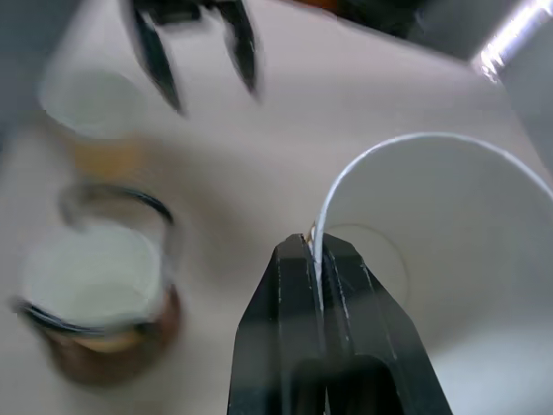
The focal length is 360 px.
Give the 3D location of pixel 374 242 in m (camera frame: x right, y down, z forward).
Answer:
(0.039, 0.014, 0.142)

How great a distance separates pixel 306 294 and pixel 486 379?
7.7 centimetres

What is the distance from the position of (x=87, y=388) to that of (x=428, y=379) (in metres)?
0.283

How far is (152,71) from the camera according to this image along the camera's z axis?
241 millimetres

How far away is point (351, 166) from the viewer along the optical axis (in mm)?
85

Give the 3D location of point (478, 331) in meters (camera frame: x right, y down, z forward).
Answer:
(0.066, 0.041, 0.116)

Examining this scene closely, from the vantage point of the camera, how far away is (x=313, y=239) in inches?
3.18

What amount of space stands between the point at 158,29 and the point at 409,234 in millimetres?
220

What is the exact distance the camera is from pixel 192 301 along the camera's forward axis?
32.3cm

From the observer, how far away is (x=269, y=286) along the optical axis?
71 millimetres

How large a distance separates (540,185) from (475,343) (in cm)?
5.7

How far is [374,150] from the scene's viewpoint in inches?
3.37

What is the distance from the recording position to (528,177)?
3.46 inches

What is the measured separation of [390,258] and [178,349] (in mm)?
223

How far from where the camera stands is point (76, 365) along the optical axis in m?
0.265

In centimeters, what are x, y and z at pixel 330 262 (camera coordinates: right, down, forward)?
(1.1, 1.1, 7.4)

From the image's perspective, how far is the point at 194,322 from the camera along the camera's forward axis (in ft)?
1.034
